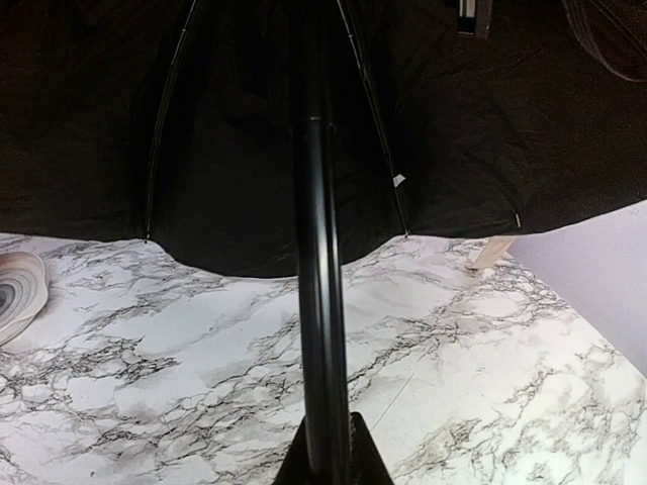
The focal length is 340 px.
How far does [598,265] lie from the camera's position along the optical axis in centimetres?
45.8

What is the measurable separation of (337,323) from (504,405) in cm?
33.9

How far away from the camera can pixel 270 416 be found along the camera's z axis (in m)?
0.277

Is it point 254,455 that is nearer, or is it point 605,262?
point 254,455

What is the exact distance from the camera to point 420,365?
0.346 m

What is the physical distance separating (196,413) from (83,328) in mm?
180

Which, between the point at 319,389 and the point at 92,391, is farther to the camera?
the point at 92,391

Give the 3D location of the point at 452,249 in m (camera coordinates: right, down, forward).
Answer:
(0.210, 0.000, 0.559)

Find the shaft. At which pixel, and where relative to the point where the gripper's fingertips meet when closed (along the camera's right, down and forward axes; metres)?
[320,304], offset (-0.003, -0.043, -0.029)

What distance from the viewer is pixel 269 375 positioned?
0.315 metres

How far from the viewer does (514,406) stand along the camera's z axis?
0.302 m

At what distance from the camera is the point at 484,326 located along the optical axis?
405 millimetres

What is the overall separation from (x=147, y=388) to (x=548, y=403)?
0.425 meters

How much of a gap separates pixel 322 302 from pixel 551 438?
0.362 metres

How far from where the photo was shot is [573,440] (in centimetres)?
26.2

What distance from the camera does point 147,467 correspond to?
0.701ft

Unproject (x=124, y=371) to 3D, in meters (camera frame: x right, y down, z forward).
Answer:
(-0.206, 0.123, 0.287)

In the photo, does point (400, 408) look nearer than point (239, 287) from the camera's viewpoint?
Yes
